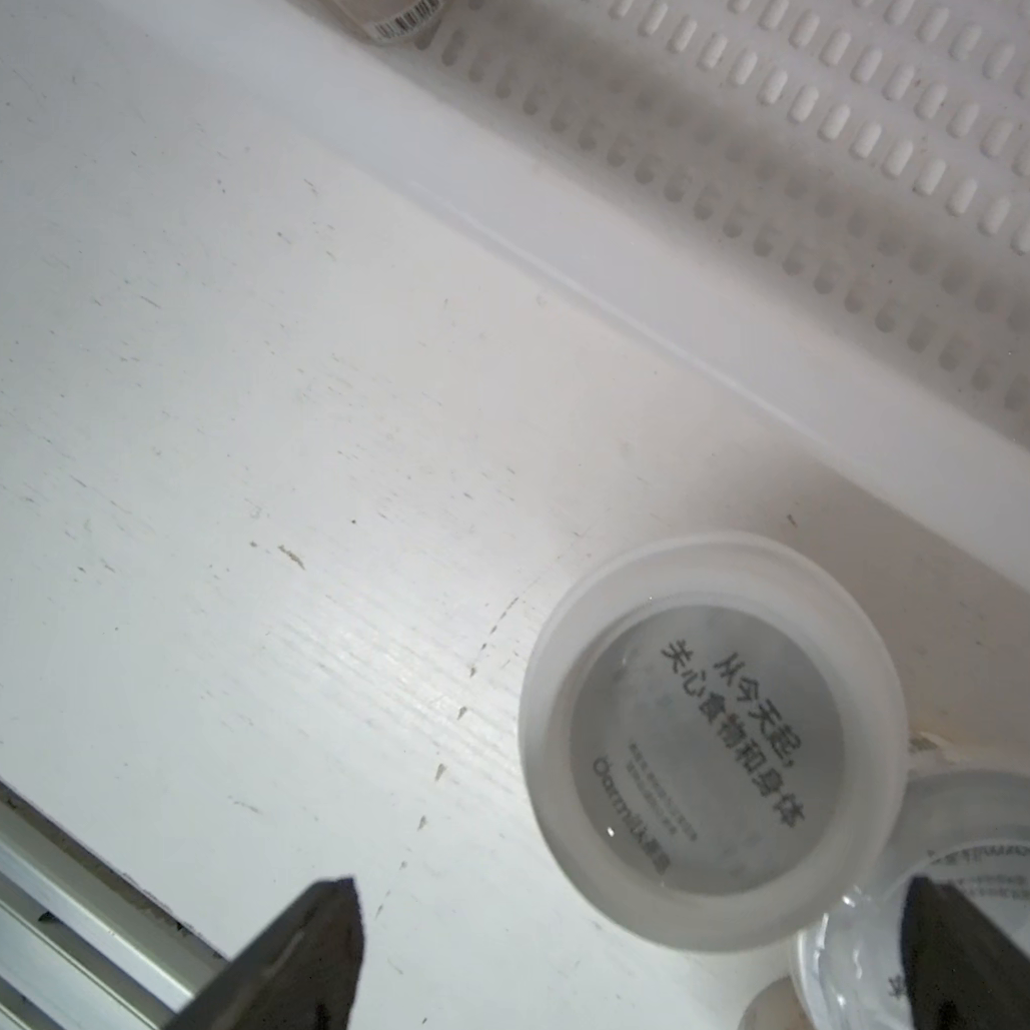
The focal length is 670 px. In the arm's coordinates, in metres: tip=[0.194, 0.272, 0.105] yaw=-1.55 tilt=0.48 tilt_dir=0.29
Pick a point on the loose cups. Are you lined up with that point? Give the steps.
Loose cups: at (711, 743)
Spot straight below the gripper: (641, 830)
Gap right in the image ≈ 0.012 m
Gap up in the image ≈ 0.015 m
Image right, in the arm's axes = (cos(yaw), sin(yaw)) = (cos(-1.55), sin(-1.55)) = (0.021, -1.000)
Image up, in the arm's axes = (-sin(yaw), cos(yaw)) = (1.000, 0.021)
Move = gap right * image right + gap up * image up = 0.012 * (0.021, -1.000) + 0.015 * (1.000, 0.021) = (0.015, -0.012) m
Target = tip + move = (0.194, 0.272) + (0.015, -0.012) = (0.209, 0.260) m
Length of the move = sqrt(0.015^2 + (-0.012)^2) = 0.019 m
Lined up (within 0.02 m)? 0.019 < 0.02, so yes
